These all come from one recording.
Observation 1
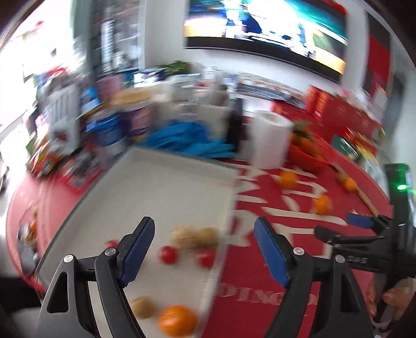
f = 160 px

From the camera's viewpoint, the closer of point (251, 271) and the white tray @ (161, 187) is point (251, 271).
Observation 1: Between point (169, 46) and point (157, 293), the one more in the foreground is point (157, 293).
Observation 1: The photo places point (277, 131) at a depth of 10 inches.
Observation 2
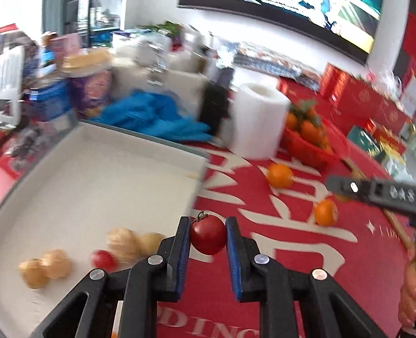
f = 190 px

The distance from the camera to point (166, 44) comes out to 9 inches.
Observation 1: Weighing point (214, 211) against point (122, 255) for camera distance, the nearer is point (122, 255).
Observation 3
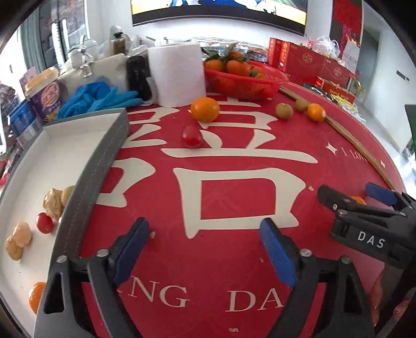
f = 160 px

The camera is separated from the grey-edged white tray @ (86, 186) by 4 inches.
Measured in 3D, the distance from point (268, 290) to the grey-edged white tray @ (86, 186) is 7 inches.
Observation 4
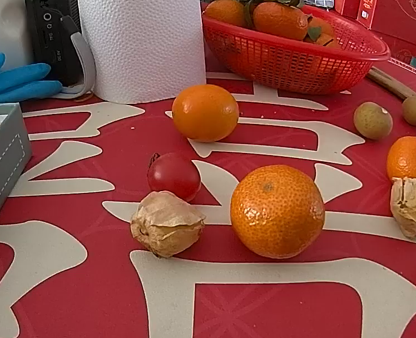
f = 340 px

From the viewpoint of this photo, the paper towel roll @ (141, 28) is 8 inches away.
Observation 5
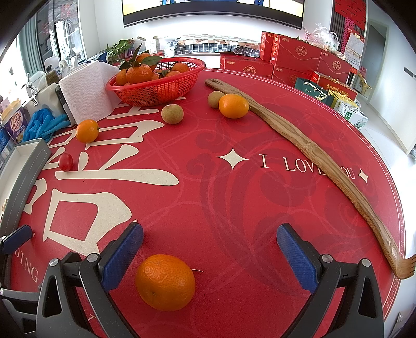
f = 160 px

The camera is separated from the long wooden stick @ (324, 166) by 6 inches.
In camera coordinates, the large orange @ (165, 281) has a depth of 3 inches.
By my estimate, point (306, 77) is 39 inches from the camera.
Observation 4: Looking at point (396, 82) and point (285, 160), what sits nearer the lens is point (285, 160).
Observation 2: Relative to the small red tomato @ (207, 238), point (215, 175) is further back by 6 inches.
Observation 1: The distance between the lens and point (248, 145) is 11 inches.
